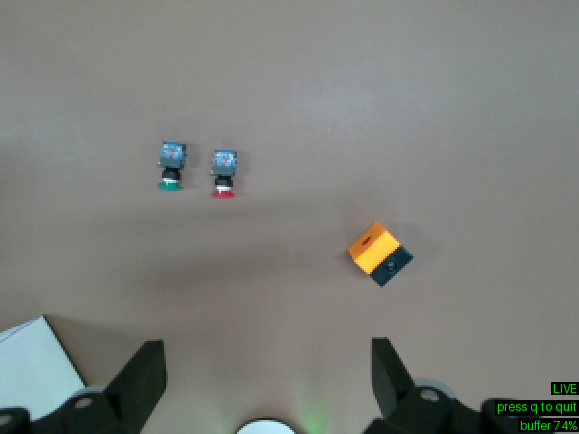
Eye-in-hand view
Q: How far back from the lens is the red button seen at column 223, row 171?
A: about 577 mm
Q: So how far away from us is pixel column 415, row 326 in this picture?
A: about 663 mm
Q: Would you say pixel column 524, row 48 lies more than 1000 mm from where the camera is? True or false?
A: false
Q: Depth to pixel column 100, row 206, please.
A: about 620 mm
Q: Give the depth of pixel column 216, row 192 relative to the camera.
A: about 612 mm
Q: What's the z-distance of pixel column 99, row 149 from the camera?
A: about 600 mm
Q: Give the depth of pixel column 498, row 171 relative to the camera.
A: about 599 mm
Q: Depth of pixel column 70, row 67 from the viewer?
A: about 573 mm
